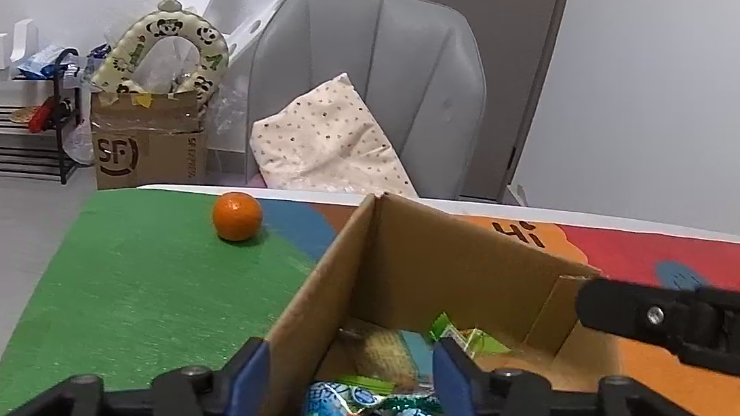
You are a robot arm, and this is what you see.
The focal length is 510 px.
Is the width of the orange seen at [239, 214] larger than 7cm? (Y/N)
N.
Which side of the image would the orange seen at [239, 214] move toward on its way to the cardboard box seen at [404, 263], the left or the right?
Right.
